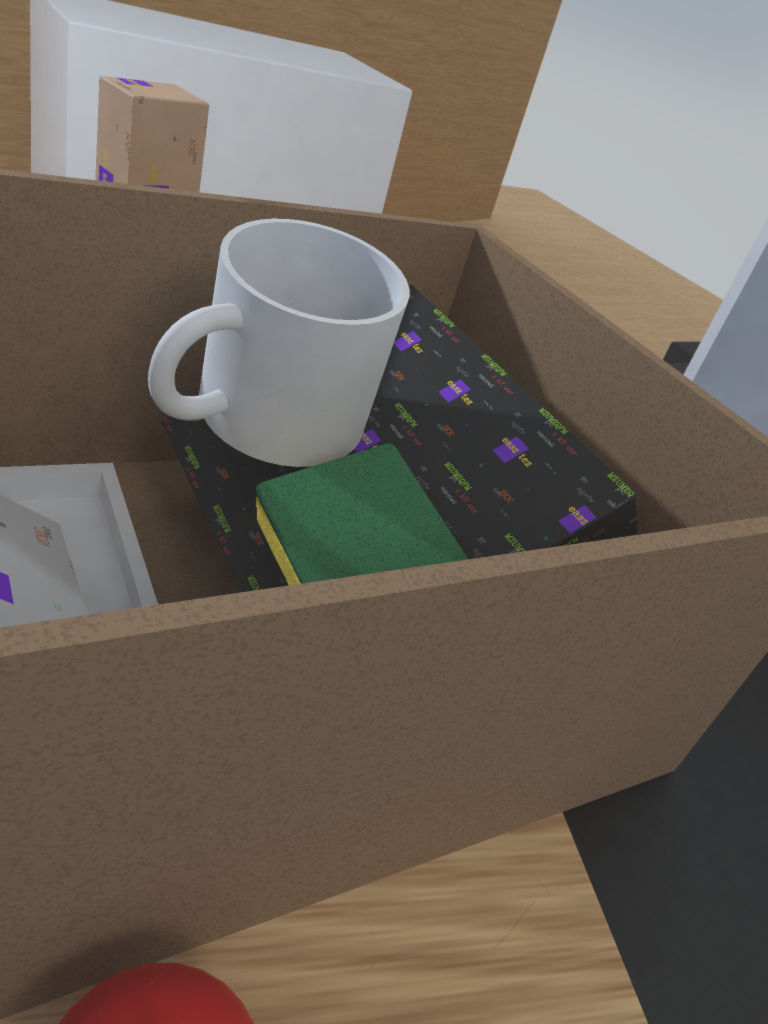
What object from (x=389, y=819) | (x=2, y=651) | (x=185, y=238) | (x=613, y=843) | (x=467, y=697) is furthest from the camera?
(x=185, y=238)

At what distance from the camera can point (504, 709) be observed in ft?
0.89

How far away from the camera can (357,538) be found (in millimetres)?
312

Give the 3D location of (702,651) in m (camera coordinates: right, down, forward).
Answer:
(0.130, 0.057, 0.320)

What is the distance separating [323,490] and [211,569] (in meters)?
0.14

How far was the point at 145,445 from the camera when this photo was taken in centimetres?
48.8

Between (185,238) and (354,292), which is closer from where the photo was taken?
(354,292)

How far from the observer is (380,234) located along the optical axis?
46.8 centimetres

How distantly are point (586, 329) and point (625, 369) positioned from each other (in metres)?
0.04

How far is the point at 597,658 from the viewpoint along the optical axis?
27.9 cm

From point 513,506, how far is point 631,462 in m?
0.10

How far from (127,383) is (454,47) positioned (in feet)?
13.53

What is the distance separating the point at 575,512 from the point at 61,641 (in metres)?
0.22

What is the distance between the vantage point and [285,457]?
350 millimetres

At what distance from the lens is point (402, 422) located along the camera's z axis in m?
0.38

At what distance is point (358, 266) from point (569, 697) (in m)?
0.21

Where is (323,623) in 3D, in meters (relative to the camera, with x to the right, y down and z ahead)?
(-0.015, 0.028, 0.195)

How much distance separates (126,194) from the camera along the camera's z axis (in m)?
0.39

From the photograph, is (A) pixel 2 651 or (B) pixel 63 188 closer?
(A) pixel 2 651

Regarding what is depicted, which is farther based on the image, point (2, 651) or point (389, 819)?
point (389, 819)

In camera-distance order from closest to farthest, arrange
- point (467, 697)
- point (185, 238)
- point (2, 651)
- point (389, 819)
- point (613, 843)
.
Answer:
point (2, 651)
point (467, 697)
point (389, 819)
point (613, 843)
point (185, 238)

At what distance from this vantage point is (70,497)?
44.7 cm

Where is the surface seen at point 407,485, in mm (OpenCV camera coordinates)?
(10, -11, 331)
